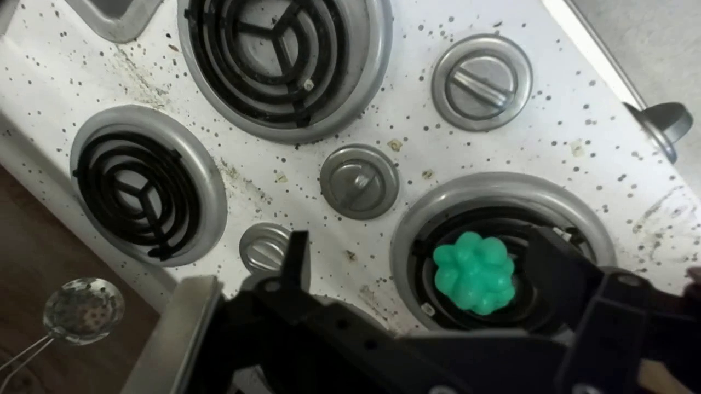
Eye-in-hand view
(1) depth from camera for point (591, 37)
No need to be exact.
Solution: Point (591, 37) lies at roughly 314 millimeters from the camera.
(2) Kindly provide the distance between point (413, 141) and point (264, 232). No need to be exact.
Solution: Measured point to point, point (413, 141) and point (264, 232) are 136 millimeters apart.
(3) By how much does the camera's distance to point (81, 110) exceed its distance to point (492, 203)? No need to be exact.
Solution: Depth-wise, point (81, 110) exceeds point (492, 203) by 70 millimeters.
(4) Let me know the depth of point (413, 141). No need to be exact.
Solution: Seen from the camera, point (413, 141) lies at a depth of 256 millimeters.
